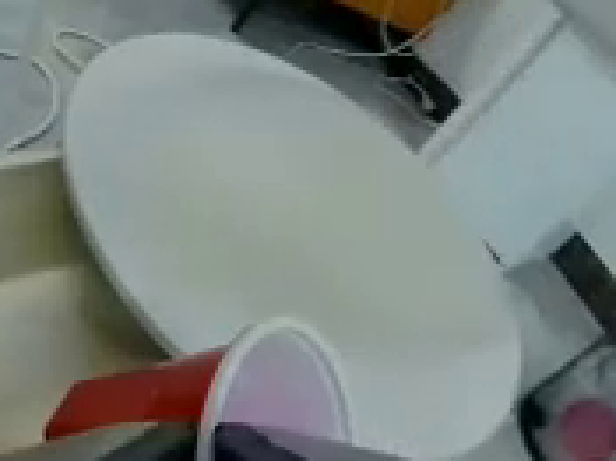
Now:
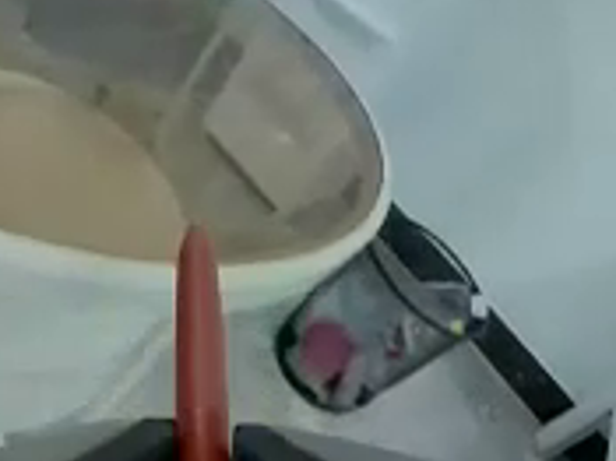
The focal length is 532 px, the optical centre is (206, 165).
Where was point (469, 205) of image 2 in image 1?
out of view
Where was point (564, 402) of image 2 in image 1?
out of view
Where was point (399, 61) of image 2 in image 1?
out of view
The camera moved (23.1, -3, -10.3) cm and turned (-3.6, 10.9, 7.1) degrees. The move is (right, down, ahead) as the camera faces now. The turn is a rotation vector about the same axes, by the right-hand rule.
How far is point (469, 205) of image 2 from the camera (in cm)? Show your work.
In image 1: out of view, so can't triangulate
Depth by eye: about 112.2 cm
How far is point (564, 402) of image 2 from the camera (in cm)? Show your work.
In image 1: out of view, so can't triangulate
Depth by eye: about 99.1 cm
